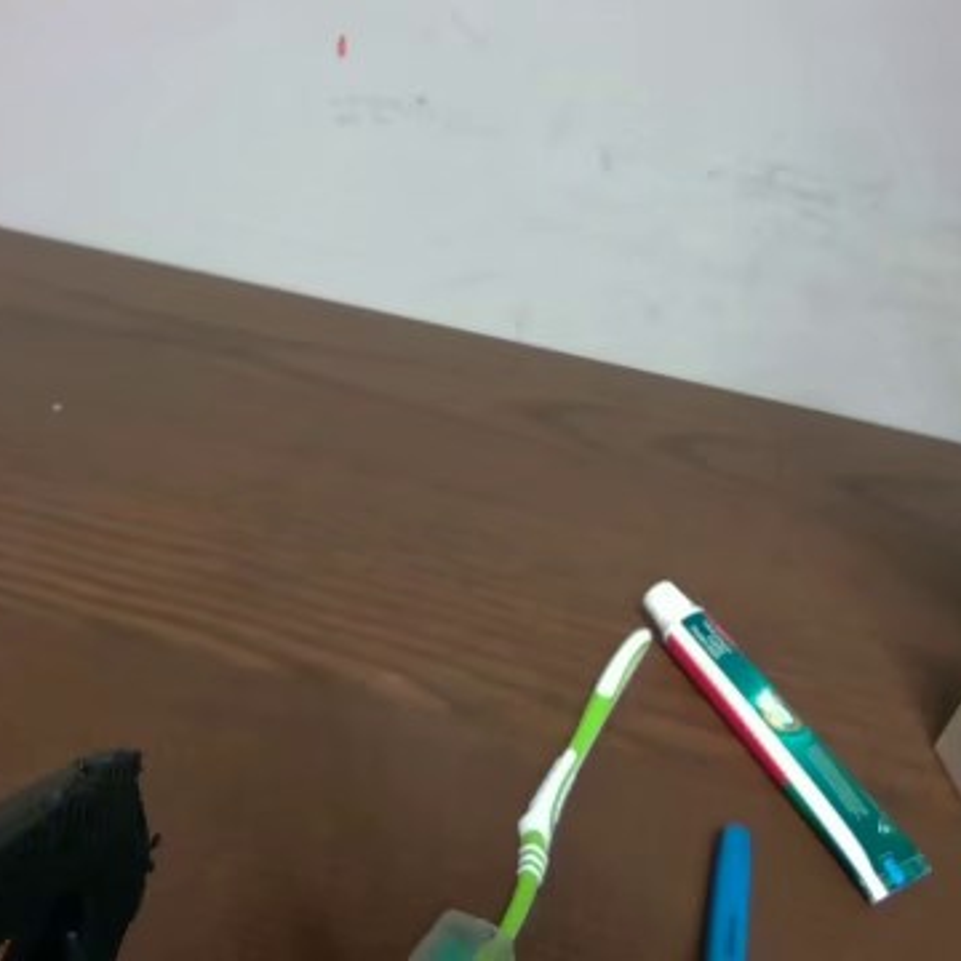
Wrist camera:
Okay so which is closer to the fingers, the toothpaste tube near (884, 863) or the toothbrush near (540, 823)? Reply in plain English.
Of the toothpaste tube and the toothbrush near (540, 823), the one closer to the gripper's fingertips is the toothbrush.
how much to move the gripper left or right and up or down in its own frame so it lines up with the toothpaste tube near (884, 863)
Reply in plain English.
The in-plane displacement from the gripper axis to the toothpaste tube near (884, 863) amounts to 11.5 cm right and 17.0 cm down.
